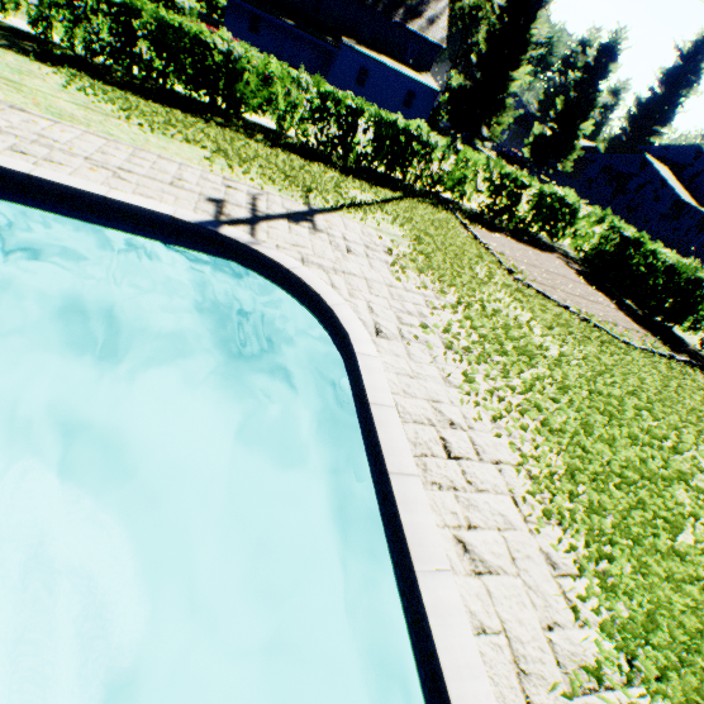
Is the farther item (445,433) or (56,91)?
(56,91)

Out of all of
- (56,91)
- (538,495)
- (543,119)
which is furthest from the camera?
(543,119)

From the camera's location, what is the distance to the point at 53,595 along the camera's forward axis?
4.26 meters

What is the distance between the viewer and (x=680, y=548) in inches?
166

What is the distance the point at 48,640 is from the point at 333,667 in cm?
283

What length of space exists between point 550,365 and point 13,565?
7601 millimetres

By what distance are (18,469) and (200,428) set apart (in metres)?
2.37

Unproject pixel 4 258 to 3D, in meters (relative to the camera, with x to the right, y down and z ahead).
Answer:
(-4.89, -1.30, 5.79)

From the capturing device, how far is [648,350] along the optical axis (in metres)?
9.38

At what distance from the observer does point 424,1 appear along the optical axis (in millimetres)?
42194

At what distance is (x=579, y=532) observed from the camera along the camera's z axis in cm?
375

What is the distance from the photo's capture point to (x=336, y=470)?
4.76 m

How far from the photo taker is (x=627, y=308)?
40.9ft

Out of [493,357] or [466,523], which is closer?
[466,523]

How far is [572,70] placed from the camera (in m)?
68.4

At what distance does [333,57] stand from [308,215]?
40.2 meters

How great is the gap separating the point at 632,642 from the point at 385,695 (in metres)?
1.94

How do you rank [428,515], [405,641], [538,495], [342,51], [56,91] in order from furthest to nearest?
[342,51], [56,91], [538,495], [428,515], [405,641]

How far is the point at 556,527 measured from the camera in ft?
12.3

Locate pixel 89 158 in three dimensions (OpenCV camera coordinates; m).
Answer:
(-3.98, -2.92, 6.28)

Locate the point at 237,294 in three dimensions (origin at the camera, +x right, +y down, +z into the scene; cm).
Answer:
(-181, -90, 645)

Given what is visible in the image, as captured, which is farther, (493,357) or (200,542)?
(493,357)

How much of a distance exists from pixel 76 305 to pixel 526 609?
7076 mm
